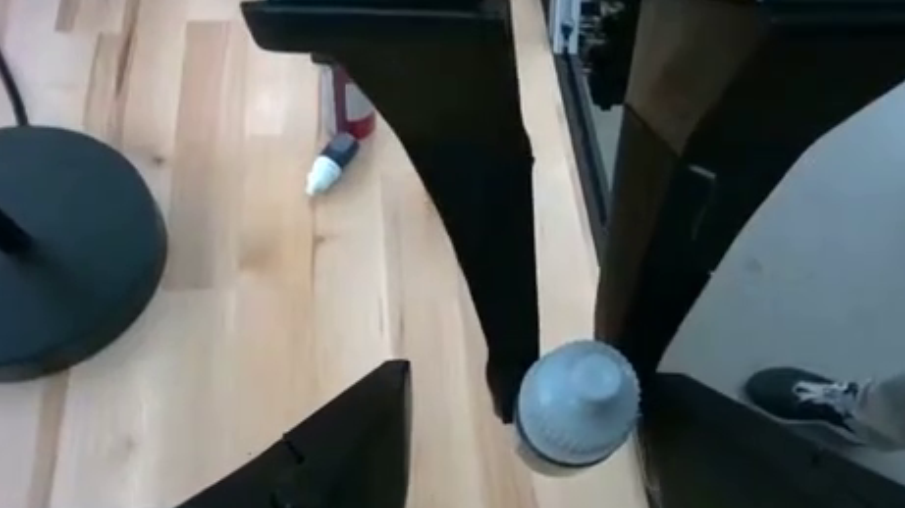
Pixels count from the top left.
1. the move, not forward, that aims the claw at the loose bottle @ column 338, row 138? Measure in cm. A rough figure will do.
Left: 10cm, up: 0cm
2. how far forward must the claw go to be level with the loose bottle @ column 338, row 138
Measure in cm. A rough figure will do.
33cm
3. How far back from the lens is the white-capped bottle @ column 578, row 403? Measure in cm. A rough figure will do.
8cm
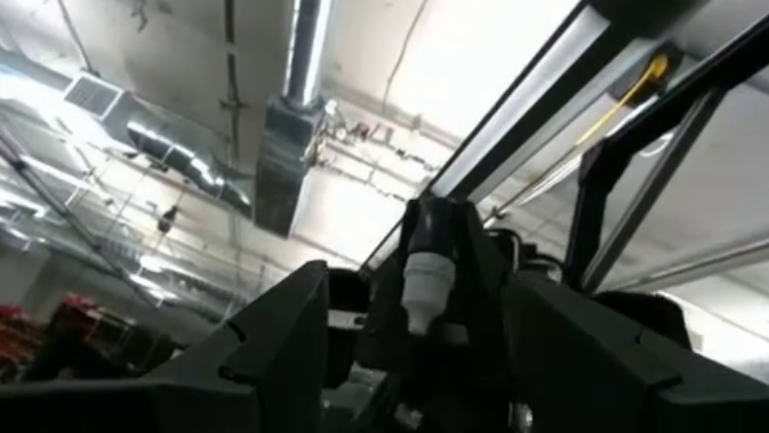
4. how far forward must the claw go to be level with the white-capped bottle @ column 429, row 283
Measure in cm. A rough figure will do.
5cm
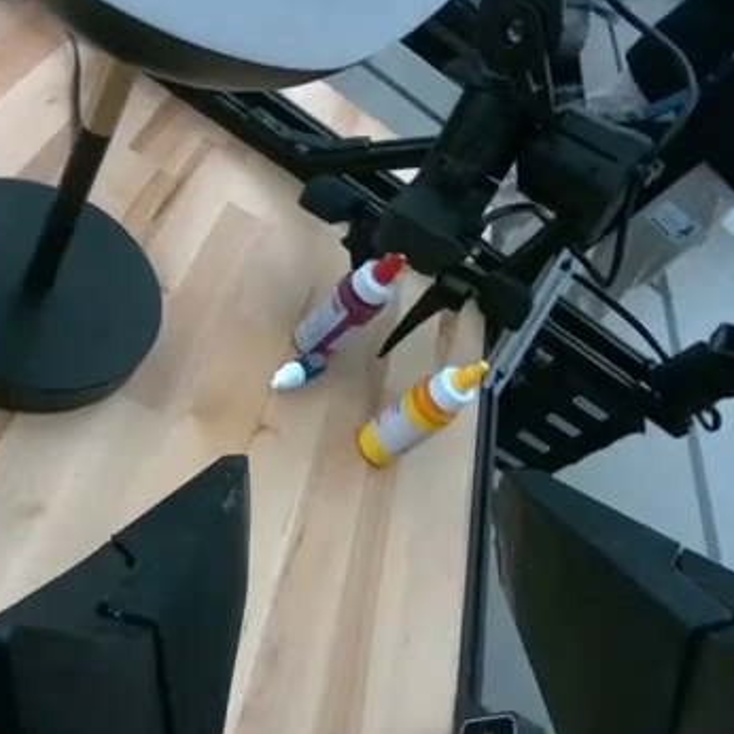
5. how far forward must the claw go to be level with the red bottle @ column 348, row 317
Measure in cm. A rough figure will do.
37cm
